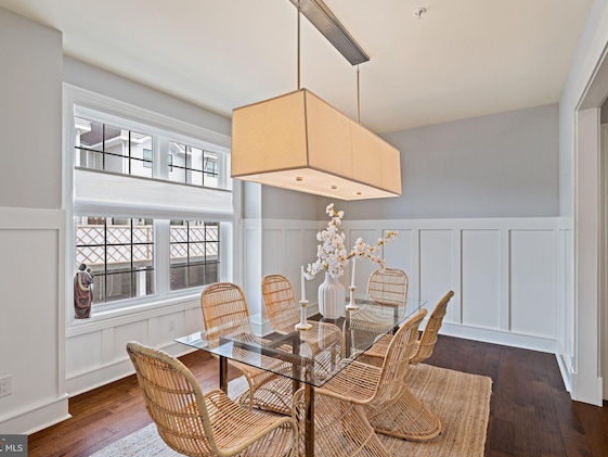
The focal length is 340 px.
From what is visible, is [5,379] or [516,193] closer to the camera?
[5,379]

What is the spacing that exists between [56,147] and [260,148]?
5.20 feet

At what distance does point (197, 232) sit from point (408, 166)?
109 inches

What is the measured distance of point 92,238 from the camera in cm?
288

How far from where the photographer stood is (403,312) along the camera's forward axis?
8.99ft

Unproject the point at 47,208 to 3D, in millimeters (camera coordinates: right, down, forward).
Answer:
(-1704, -130, 2250)

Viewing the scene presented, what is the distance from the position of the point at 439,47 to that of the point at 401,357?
7.05ft

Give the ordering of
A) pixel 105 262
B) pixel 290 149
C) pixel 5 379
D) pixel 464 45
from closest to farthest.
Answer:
pixel 290 149
pixel 5 379
pixel 464 45
pixel 105 262

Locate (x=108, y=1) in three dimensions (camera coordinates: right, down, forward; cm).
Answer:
(-113, -131, 197)

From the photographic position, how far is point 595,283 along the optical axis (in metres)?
2.51

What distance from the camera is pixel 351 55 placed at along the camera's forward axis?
253cm

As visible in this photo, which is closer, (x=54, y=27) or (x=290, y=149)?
(x=290, y=149)

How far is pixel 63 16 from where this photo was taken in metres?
2.11

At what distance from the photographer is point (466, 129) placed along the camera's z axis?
4.08 m

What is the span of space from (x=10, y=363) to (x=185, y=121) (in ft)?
7.93

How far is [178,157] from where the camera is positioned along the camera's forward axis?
3536mm

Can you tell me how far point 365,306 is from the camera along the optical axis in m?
2.80

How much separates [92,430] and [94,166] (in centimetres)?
200

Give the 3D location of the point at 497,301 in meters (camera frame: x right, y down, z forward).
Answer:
(2.17, 0.81, 3.87)

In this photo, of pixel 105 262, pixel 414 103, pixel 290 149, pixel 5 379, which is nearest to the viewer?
pixel 290 149

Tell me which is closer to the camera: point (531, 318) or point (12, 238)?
point (12, 238)

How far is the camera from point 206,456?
128cm

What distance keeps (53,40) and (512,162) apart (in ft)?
14.2
